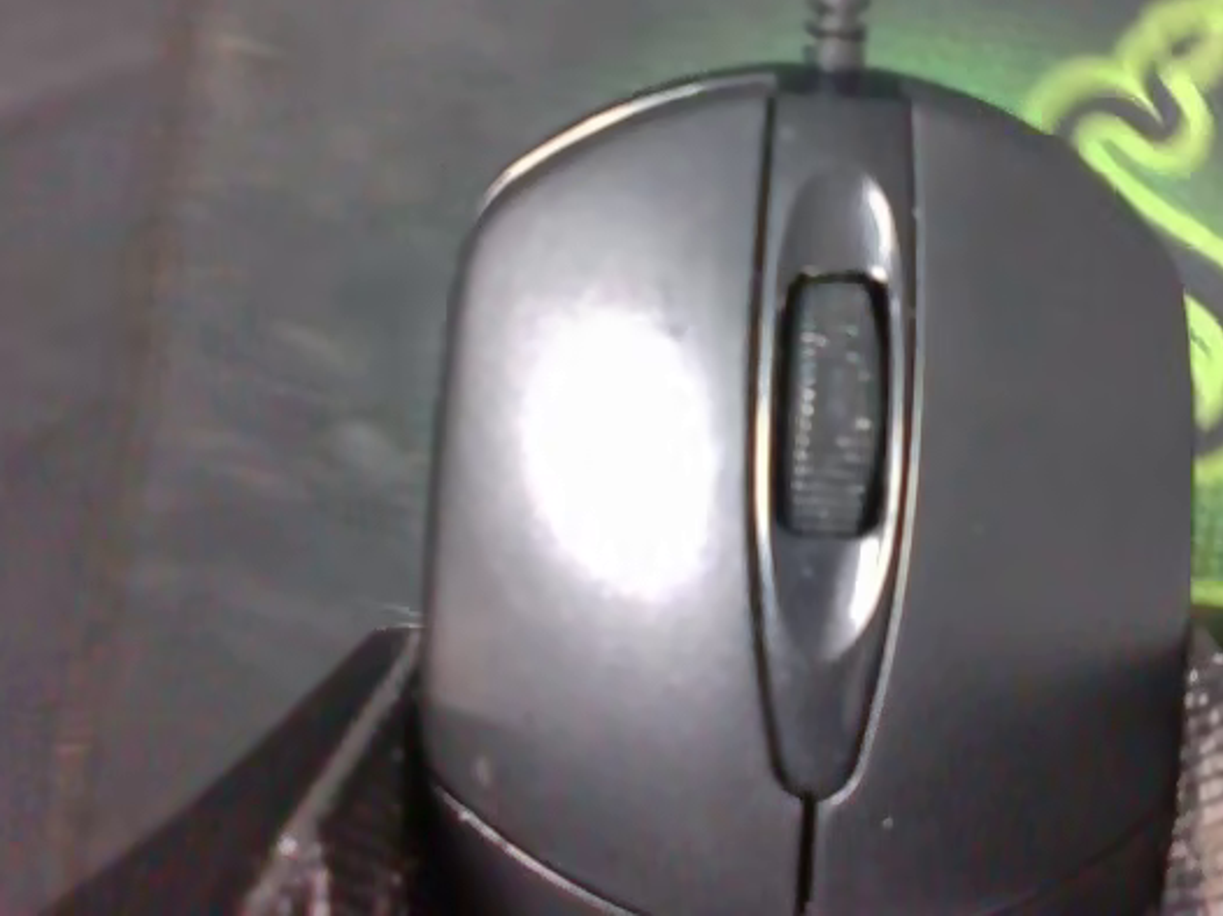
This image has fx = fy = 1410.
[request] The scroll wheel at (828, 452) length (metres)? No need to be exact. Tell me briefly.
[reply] About 0.02 m, I think.
